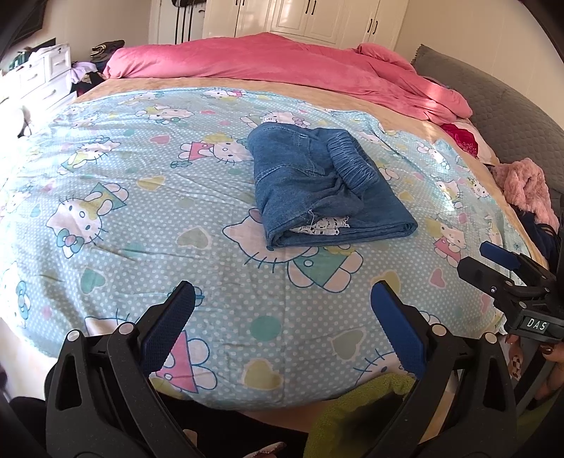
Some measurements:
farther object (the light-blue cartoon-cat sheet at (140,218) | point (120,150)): point (120,150)
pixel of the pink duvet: (282,59)
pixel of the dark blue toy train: not in this picture
